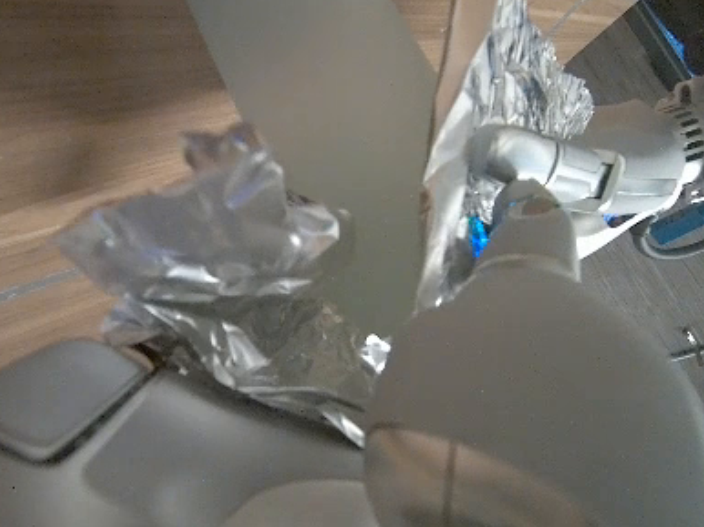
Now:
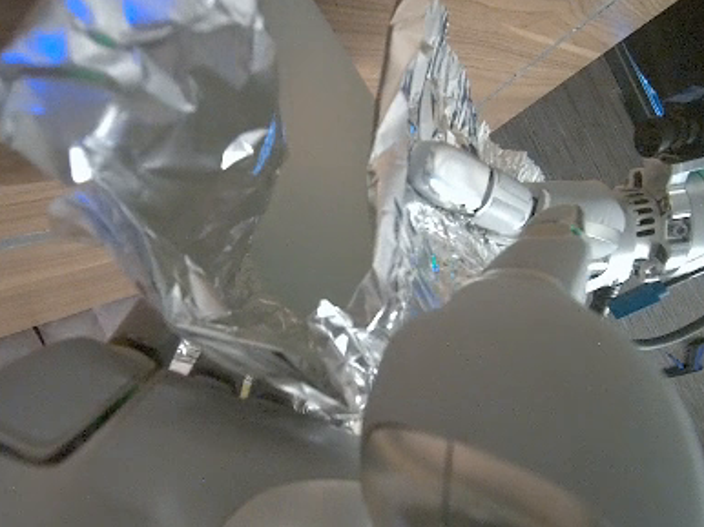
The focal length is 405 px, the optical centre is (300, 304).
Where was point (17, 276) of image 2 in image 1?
[44, 315]
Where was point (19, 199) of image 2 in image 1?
[36, 245]
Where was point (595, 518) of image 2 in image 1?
on the gripper
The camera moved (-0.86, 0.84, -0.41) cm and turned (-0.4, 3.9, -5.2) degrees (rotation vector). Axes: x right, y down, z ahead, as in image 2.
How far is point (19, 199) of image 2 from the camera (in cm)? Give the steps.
In image 1: (36, 245)
Lens distortion: small, but non-square pixels can throw off triangulation
Estimated depth ≈ 27.7 cm
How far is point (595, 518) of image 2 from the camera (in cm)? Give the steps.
In image 1: it moves with the camera, so can't triangulate
Estimated depth ≈ 4.4 cm
